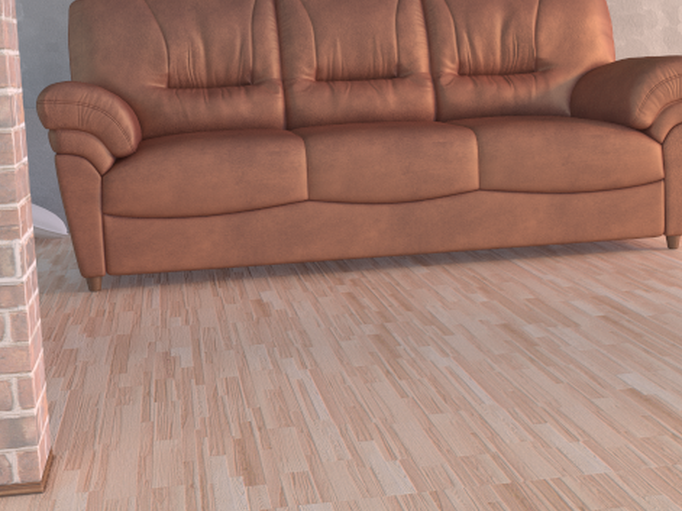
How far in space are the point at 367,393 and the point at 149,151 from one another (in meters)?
1.63

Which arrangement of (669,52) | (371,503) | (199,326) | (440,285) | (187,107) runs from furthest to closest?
1. (669,52)
2. (187,107)
3. (440,285)
4. (199,326)
5. (371,503)

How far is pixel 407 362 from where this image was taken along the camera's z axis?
2.92 m

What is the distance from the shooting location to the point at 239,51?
470 centimetres

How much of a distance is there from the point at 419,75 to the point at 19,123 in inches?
107

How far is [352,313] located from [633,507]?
165 cm

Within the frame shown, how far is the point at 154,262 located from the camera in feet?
13.3

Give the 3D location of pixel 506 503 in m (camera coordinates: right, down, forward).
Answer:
(0.26, 0.38, 1.99)

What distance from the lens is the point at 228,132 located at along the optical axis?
4390mm

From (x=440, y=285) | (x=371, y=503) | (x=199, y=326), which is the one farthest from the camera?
(x=440, y=285)

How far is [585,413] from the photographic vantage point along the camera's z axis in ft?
8.02

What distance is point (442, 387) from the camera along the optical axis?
106 inches

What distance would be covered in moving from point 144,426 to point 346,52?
2.49m

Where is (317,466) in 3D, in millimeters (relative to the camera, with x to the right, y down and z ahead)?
(-38, 362, 2220)

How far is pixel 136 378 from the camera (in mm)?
2921

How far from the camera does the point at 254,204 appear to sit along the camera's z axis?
4.07 metres

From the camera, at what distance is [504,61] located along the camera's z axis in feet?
15.9

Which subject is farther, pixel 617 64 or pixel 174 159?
pixel 617 64

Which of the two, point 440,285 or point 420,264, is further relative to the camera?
point 420,264

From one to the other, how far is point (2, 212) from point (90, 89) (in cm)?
193

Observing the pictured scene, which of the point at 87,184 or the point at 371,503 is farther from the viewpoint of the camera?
the point at 87,184

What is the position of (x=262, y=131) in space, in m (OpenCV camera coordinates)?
(-0.27, -0.43, 4.42)

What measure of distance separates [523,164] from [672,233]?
0.59 metres
